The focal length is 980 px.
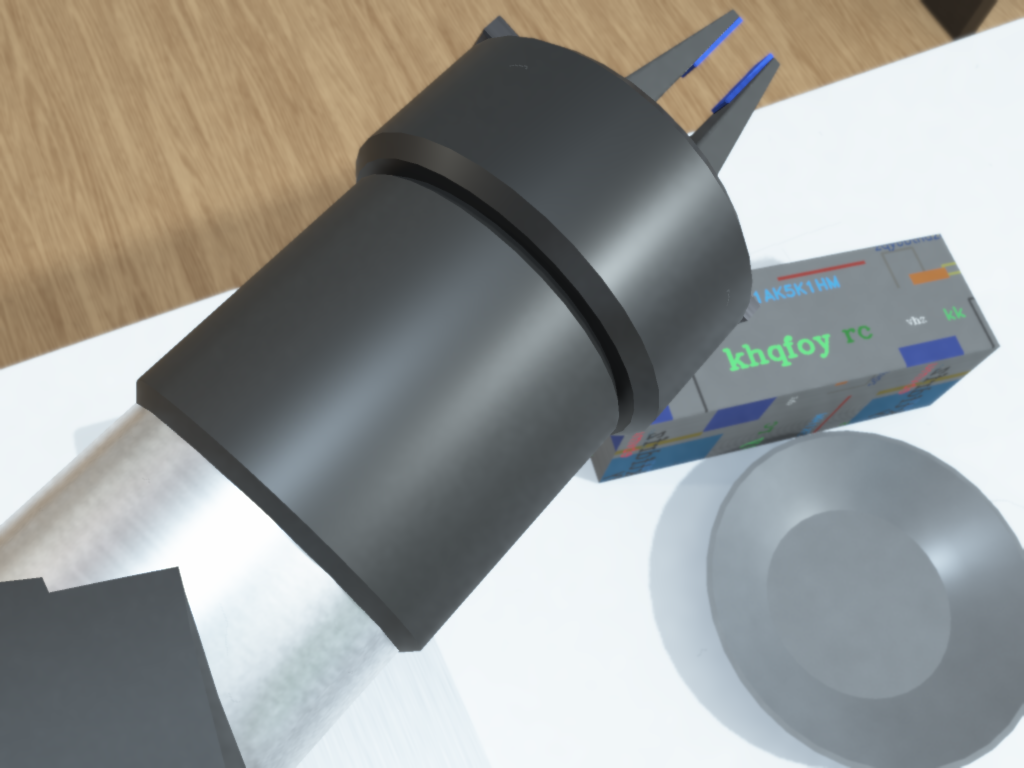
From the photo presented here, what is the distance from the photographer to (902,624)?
0.489 meters

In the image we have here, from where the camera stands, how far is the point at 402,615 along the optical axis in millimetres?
167

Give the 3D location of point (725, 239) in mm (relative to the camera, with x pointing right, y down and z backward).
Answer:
(41, -27, -187)

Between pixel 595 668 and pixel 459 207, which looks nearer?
pixel 459 207

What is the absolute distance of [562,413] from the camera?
0.178 metres

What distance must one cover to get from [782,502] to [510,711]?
173 millimetres

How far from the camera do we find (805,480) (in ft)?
1.666

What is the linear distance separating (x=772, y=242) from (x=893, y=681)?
0.839 feet

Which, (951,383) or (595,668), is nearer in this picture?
(595,668)

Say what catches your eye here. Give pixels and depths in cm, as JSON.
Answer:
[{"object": "plate", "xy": [871, 601], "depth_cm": 49.2}]

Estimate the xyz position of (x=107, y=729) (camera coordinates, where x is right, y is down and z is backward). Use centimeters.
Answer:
(-5.6, 4.8, -13.6)

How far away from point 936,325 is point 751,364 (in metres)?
0.100

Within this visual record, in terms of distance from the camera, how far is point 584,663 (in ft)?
1.537

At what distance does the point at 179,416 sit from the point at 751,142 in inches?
20.67

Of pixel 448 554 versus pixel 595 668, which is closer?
pixel 448 554

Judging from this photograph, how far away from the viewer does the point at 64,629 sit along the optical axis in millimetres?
145

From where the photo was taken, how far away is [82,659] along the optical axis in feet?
0.461

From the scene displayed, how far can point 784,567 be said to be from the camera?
49.5 cm
